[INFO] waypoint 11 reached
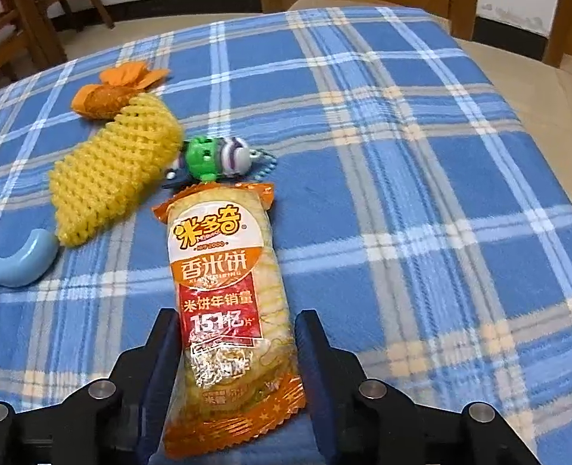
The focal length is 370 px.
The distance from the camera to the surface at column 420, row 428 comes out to 6 centimetres.
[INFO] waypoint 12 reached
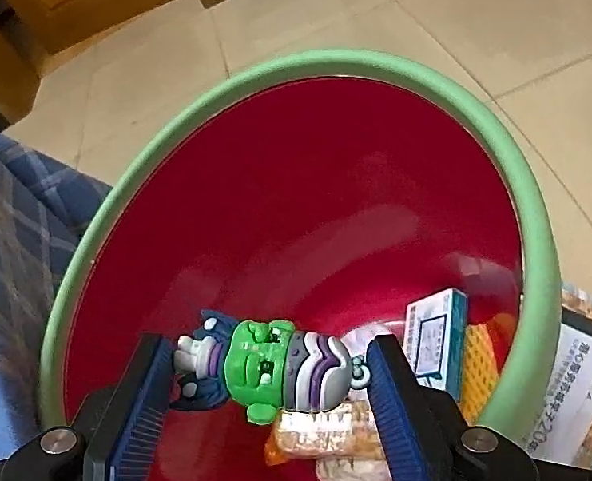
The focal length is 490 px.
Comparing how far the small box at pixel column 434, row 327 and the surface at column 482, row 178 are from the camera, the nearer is the surface at column 482, row 178.
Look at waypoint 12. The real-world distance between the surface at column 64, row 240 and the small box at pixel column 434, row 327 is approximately 34 centimetres.
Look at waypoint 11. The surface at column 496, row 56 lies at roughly 124 centimetres from the camera.
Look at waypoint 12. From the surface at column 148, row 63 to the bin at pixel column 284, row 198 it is 138 centimetres.
